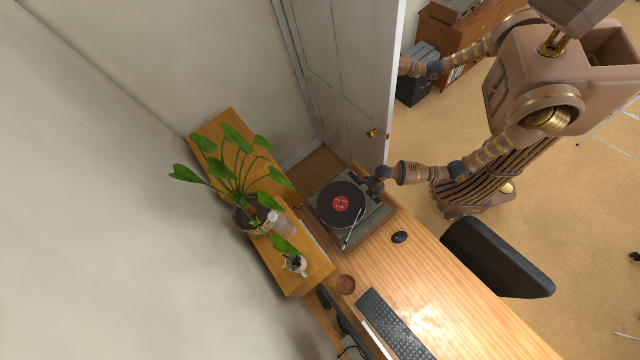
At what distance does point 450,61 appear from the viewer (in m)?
1.24

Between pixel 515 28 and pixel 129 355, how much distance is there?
4.964ft

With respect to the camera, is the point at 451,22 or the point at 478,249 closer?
the point at 478,249

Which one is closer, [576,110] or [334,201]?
[576,110]

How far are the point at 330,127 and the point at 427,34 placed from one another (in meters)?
1.28

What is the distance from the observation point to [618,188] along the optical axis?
6.602 feet

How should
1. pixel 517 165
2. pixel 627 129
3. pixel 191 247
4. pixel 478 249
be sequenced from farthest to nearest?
1. pixel 627 129
2. pixel 517 165
3. pixel 478 249
4. pixel 191 247

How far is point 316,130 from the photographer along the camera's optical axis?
2494 mm

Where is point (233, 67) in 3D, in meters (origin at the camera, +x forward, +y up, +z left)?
(1.538, 0.704, 0.542)

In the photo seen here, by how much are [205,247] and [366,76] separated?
1045mm

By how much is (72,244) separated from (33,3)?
110.9cm

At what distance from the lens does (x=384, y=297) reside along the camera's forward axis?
134.2cm

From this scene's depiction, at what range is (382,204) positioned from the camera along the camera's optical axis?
147.9 cm

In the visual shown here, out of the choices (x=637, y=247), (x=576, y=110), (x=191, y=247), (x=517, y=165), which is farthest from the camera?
(x=637, y=247)

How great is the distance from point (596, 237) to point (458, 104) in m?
1.59

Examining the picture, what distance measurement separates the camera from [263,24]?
1.47 m

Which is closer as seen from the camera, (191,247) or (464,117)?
(191,247)

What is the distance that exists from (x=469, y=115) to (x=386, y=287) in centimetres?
209.9

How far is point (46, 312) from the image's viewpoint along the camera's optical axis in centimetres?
31.9

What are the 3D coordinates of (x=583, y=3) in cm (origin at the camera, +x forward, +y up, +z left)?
(66.7, 47.9, -71.5)

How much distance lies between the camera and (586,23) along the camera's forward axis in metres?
0.72

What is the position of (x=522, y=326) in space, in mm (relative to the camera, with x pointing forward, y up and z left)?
(1184, -706, -976)

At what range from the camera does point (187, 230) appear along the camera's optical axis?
0.82 meters
